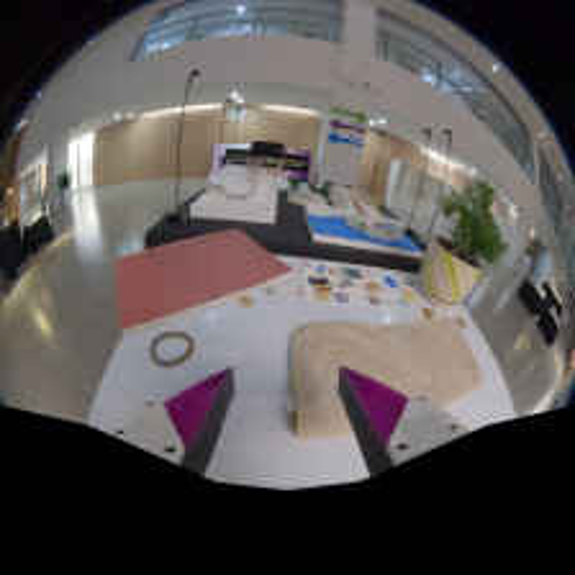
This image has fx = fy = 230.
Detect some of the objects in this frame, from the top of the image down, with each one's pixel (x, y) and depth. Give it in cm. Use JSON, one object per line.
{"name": "black microphone stand", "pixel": [180, 211], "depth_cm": 75.9}
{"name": "blue folder", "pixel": [324, 227], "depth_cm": 78.6}
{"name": "red book", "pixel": [191, 275], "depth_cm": 43.8}
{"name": "striped plant pot", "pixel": [445, 278], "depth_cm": 44.5}
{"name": "sticker sheet", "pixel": [322, 281], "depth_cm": 51.0}
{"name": "beige knitted cloth", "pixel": [432, 360], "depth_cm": 32.8}

